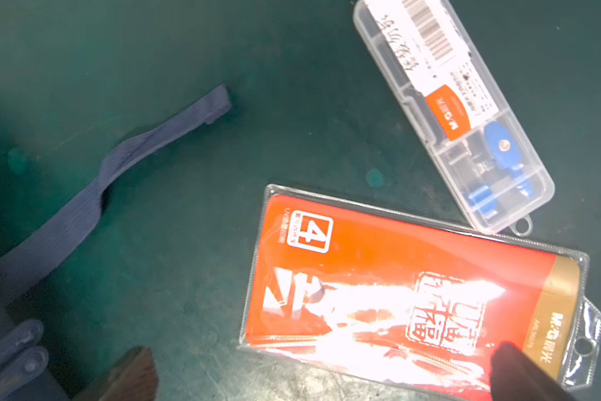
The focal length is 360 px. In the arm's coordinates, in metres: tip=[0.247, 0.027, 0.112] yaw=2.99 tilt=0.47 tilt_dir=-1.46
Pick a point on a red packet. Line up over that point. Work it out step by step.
Red packet: at (402, 300)
Going straight down, the gripper lands at: (334, 261)
Offset right in the image ≈ 0.035 m
Offset up in the image ≈ -0.019 m
Image right, in the arm's axes = (cos(yaw), sin(yaw)) = (cos(2.99), sin(2.99)) = (-0.989, 0.151)
Image up, in the arm's axes = (-sin(yaw), cos(yaw)) = (-0.151, -0.989)
Move = offset right × image right + offset up × image up = 0.035 × (-0.989, 0.151) + (-0.019) × (-0.151, -0.989) = (-0.032, 0.024) m
New position = tip + move = (0.247, 0.027) + (-0.032, 0.024) = (0.215, 0.051) m
Distance to move = √((-0.032)² + 0.024²) = 0.040 m
Already lined up (within 0.02 m)? 0.040 ≥ 0.02, so no
